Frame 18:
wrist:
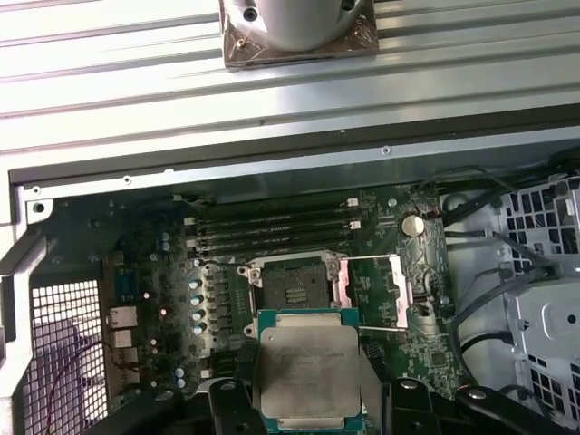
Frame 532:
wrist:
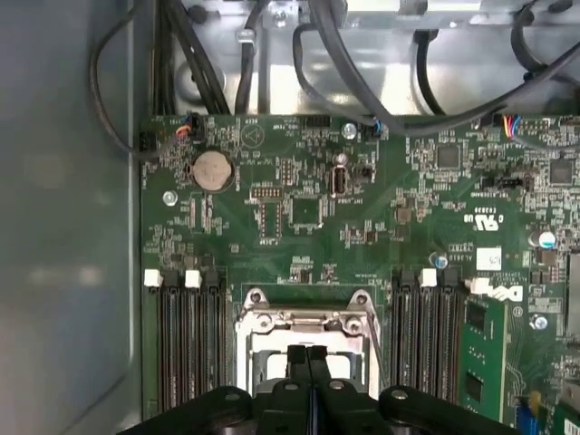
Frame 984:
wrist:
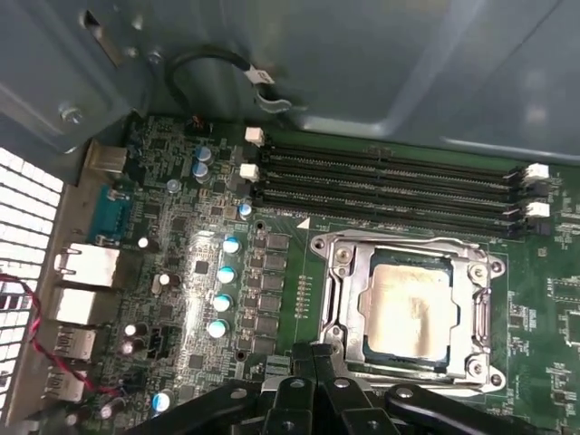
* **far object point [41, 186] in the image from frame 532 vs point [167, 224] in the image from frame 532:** point [167, 224] in the image from frame 532
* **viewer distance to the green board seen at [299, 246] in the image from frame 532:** 191 millimetres
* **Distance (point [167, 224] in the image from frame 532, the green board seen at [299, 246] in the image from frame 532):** 72 millimetres
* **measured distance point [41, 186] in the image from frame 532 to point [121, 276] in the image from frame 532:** 68 millimetres
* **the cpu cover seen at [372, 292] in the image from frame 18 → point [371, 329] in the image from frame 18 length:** 34 millimetres
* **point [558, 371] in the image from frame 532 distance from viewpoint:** 187 millimetres
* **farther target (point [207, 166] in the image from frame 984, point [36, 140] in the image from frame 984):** point [207, 166] in the image from frame 984
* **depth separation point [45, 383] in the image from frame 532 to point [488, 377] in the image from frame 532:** 37 millimetres
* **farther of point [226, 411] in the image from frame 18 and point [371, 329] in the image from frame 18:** point [371, 329] in the image from frame 18
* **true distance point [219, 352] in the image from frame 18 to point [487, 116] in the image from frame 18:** 278 millimetres
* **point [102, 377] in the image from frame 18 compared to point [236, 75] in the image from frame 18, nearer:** point [102, 377] in the image from frame 18
